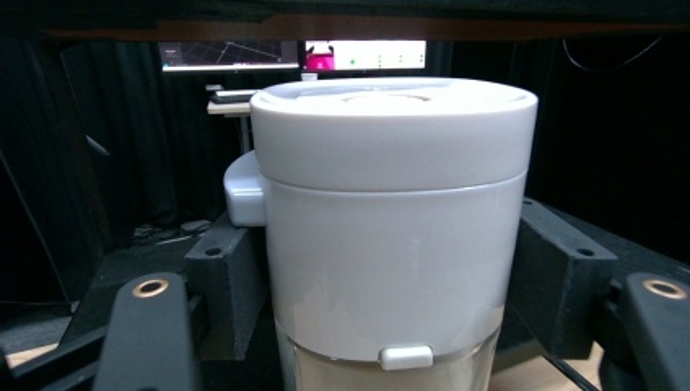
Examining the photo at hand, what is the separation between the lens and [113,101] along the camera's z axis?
1593 millimetres

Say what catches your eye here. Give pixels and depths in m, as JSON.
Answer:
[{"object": "jar", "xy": [391, 220], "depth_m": 0.067}]

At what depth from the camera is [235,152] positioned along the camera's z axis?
1.847 metres

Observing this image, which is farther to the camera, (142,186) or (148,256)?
(142,186)

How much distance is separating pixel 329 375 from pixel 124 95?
1903 millimetres

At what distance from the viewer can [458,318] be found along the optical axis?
7.6 cm

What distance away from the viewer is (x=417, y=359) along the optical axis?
74 mm

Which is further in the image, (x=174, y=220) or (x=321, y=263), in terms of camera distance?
(x=174, y=220)

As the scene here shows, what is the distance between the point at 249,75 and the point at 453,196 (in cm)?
172.0

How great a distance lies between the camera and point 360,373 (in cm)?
7.9

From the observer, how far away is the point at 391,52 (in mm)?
1688

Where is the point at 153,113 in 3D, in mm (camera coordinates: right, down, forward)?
(-912, -393, 1673)

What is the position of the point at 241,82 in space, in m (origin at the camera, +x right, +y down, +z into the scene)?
(-0.479, -0.525, 1.630)

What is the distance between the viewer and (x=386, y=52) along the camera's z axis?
1685 millimetres

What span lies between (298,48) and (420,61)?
590 mm

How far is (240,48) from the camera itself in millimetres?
1565

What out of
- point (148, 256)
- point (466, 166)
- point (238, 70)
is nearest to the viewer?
point (466, 166)

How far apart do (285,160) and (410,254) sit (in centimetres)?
3.1
